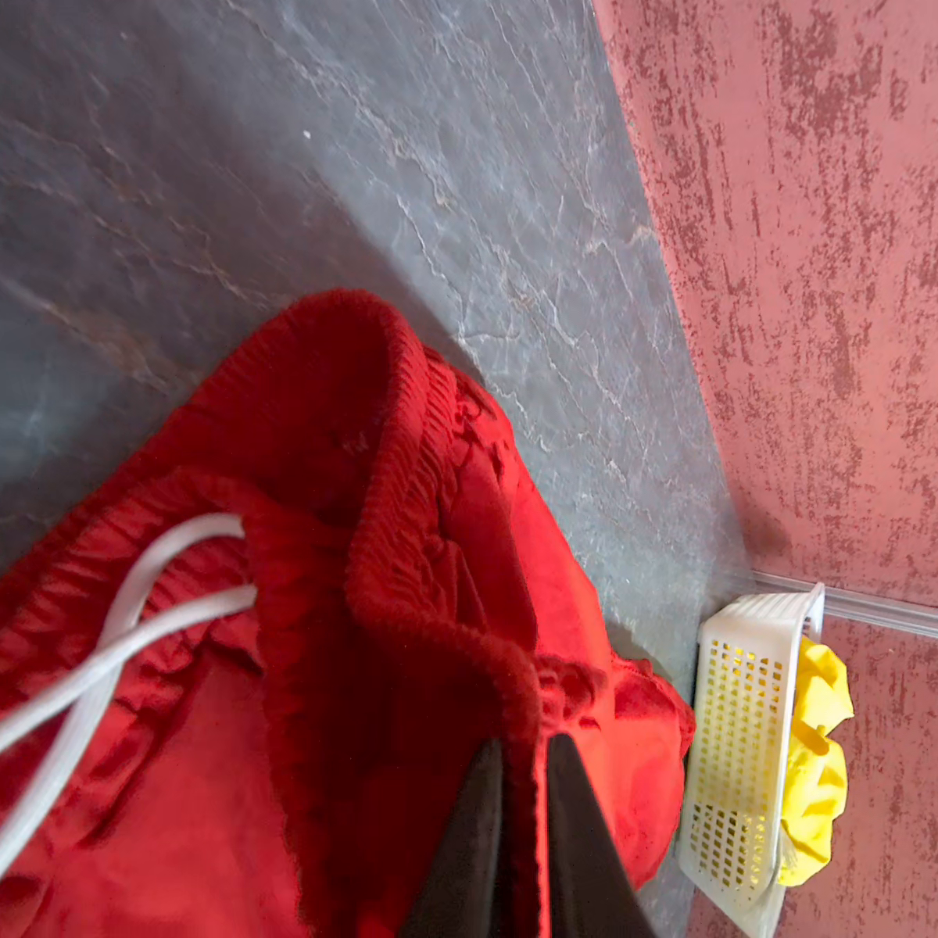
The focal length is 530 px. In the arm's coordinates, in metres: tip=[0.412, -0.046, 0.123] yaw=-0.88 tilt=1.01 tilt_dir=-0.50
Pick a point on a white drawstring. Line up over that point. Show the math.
White drawstring: pixel (86, 689)
Going straight down, the gripper lands at: (206, 617)
Error right in the image ≈ -0.035 m
Error up in the image ≈ 0.002 m
Image right, in the arm's axes = (cos(yaw), sin(yaw)) = (cos(-0.88), sin(-0.88)) = (0.637, -0.771)
Image up, in the arm's axes = (-sin(yaw), cos(yaw)) = (0.771, 0.637)
Move = error right * image right + error up * image up = -0.035 * (0.637, -0.771) + 0.002 * (0.771, 0.637) = (-0.021, 0.028) m
Target = tip + move = (0.412, -0.046) + (-0.021, 0.028) = (0.391, -0.018) m
Length of the move = sqrt((-0.021)^2 + 0.028^2) = 0.035 m
Lined up to begin with (within 0.02 m)? 0.035 >= 0.02, so no
